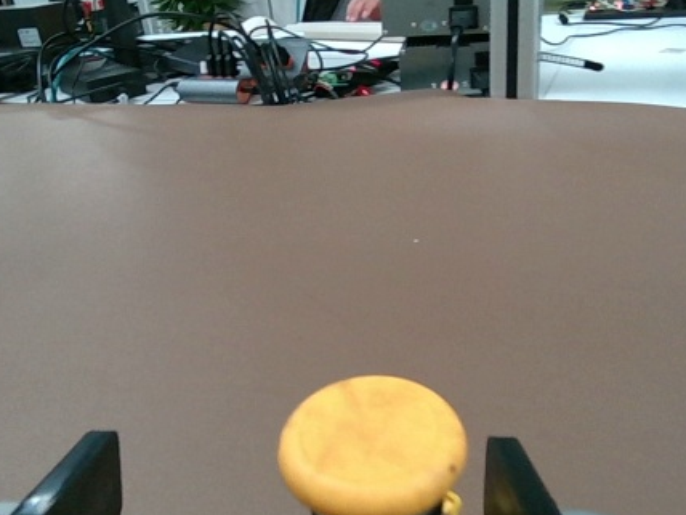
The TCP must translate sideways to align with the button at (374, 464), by 1.6 cm to the right.
